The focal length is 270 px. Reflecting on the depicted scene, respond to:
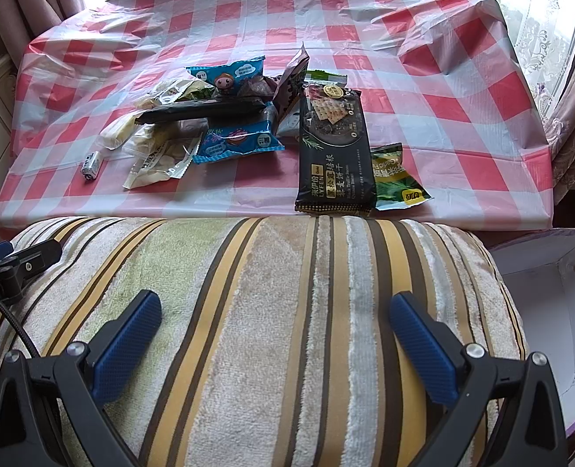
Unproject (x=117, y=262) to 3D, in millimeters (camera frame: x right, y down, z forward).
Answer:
(-92, 18, 126)

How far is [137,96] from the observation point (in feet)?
1.087

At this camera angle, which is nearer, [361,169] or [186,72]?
[361,169]

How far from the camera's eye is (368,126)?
259 mm

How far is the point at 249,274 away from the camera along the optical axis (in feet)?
0.389

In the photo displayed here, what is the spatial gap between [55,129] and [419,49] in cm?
63.3

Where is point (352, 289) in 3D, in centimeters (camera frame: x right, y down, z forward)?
(2.9, 2.5, 11.7)

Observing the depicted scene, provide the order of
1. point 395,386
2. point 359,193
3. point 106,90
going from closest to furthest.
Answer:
point 395,386 → point 359,193 → point 106,90

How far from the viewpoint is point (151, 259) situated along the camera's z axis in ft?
0.413

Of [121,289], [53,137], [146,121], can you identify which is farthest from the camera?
[53,137]

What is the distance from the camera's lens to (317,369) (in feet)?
0.299

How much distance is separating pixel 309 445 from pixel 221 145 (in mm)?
224

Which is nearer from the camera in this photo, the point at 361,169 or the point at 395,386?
the point at 395,386

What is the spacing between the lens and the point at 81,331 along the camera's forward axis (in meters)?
0.094

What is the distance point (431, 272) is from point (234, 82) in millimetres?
229

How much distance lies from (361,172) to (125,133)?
0.897 ft

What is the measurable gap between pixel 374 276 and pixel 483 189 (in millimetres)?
188

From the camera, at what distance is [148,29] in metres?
0.416

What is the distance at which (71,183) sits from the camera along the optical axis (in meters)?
0.249

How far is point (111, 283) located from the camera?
116mm

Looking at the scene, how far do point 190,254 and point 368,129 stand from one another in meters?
0.220

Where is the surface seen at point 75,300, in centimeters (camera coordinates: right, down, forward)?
(-11.2, 3.8, 10.8)

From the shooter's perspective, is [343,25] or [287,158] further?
[343,25]
